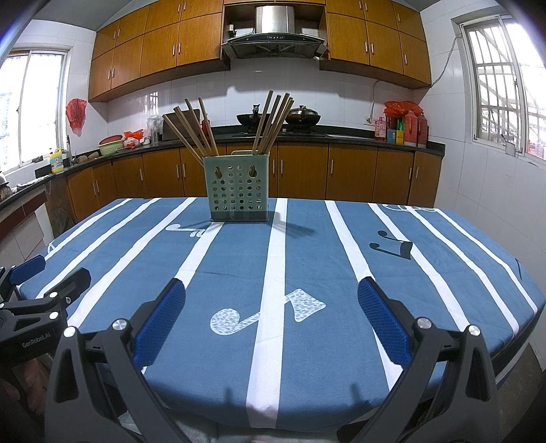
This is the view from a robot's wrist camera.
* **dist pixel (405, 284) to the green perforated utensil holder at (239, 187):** 34.9 centimetres.
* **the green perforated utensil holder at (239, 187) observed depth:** 41.6 centimetres.
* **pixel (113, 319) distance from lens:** 18.8 centimetres.
